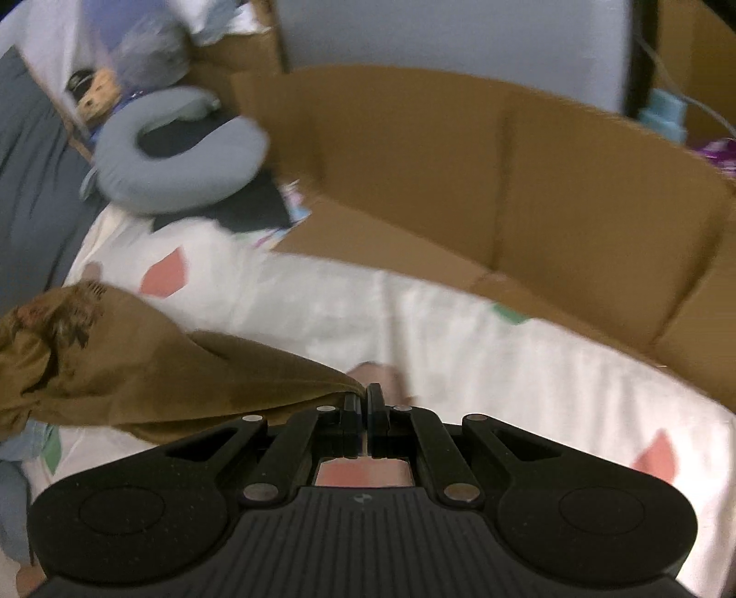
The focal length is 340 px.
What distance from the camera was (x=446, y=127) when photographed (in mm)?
307

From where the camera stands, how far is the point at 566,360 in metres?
0.282

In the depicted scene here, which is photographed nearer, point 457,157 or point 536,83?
point 536,83

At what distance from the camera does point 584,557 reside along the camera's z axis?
0.111 ft

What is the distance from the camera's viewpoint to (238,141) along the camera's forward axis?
423 mm

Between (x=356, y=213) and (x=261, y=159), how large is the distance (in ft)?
0.539

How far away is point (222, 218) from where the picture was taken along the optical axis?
0.428m

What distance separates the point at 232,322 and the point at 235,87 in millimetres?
370

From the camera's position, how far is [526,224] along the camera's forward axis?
0.316 m

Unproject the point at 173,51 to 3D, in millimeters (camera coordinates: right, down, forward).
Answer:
(-310, -418, 363)

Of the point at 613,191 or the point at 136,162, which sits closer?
the point at 613,191

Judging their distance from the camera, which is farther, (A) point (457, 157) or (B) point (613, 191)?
(A) point (457, 157)

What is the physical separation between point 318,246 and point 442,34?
31.3 centimetres

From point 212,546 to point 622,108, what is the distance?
17.26 inches

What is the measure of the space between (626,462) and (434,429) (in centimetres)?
26.3

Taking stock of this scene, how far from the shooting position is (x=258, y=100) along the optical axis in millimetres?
439

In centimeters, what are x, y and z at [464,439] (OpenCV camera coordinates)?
(2.6, 3.4, 8.4)

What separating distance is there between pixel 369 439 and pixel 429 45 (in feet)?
1.239

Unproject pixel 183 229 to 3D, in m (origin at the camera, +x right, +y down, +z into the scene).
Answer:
(-0.236, -0.106, 0.389)

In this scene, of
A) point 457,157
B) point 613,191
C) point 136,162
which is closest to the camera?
point 613,191

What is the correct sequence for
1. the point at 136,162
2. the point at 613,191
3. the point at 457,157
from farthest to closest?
the point at 136,162, the point at 457,157, the point at 613,191

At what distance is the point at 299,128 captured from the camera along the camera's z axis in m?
0.458

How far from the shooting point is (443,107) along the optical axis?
29.2cm
